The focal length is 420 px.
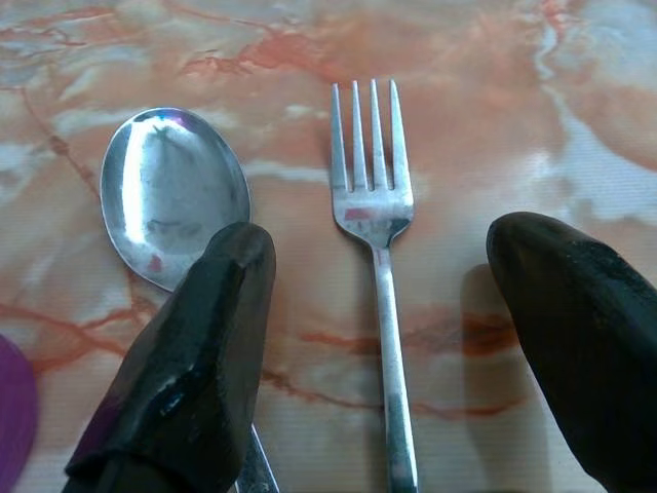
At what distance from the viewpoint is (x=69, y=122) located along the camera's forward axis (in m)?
0.154

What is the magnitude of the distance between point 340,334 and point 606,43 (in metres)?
0.152

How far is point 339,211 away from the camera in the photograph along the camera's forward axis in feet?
0.389

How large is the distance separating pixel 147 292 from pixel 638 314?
0.107 m

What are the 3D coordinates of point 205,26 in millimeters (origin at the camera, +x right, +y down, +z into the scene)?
(-53, -97, 182)

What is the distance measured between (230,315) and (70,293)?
74mm

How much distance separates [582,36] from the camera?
0.158 metres

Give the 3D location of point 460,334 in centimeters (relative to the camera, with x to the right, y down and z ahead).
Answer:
(3.2, 2.1, 9.9)

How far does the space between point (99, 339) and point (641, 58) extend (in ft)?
0.658

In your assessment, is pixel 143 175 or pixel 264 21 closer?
pixel 143 175

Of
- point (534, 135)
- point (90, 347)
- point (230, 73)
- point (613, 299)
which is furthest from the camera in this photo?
point (230, 73)

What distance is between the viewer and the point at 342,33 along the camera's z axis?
0.171 meters

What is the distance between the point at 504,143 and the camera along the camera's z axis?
131mm

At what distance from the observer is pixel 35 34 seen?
19.0 cm

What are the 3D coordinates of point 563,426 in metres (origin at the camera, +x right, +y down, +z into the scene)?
(0.043, 0.033, 0.075)

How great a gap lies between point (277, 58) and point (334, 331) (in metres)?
0.118

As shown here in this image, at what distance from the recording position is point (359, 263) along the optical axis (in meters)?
0.111

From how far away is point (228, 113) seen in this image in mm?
149

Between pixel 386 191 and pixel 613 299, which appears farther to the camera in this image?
pixel 386 191

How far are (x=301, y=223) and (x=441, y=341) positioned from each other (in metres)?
0.050

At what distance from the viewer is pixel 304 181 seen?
0.128 meters

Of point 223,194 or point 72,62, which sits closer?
point 223,194

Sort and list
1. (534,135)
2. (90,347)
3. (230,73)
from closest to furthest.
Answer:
(90,347), (534,135), (230,73)
